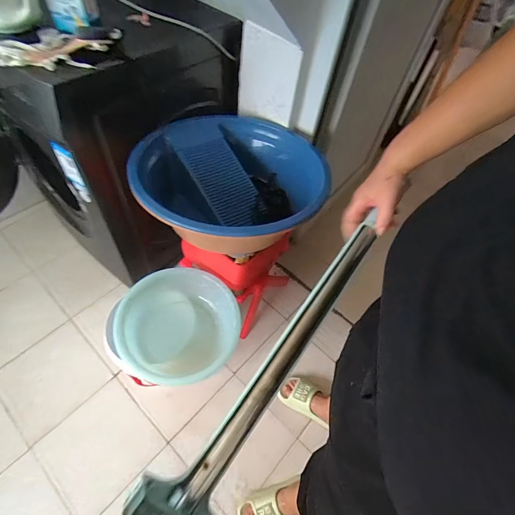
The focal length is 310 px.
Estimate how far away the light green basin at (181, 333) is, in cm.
88.7
